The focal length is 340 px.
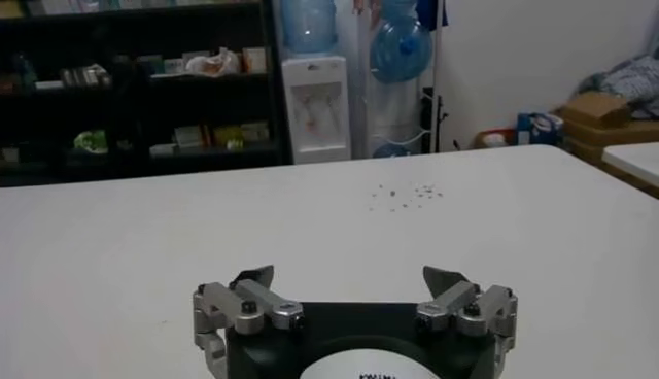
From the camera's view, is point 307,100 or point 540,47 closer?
point 307,100

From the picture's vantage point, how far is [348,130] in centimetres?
169.2

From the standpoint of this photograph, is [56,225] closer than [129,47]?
Yes

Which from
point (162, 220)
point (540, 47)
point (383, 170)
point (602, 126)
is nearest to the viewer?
point (162, 220)

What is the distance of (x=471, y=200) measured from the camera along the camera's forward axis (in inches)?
18.92

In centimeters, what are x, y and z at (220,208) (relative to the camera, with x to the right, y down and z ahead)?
(-17.3, 2.7, 51.7)

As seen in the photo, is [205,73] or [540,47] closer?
[205,73]

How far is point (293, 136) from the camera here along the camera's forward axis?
167.5 cm

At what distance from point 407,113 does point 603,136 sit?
99.2cm

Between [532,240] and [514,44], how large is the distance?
6.334 feet

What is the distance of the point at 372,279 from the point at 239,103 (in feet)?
5.766

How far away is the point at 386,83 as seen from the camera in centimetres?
194.7

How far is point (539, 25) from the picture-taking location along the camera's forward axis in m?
1.866

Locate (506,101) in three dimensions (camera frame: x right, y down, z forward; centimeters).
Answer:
(104.8, -54.2, 203.4)

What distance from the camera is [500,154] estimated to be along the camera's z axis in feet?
2.028

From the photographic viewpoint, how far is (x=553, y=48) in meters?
1.922

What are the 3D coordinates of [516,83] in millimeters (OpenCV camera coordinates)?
(1091, -637, 1996)

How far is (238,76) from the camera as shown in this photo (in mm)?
1600

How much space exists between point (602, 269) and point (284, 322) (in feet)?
1.144

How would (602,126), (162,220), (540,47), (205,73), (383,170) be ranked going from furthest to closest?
1. (540,47)
2. (602,126)
3. (205,73)
4. (383,170)
5. (162,220)

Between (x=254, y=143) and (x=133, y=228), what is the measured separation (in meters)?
1.409

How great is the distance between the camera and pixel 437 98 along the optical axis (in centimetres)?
166.1

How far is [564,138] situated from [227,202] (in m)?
1.951
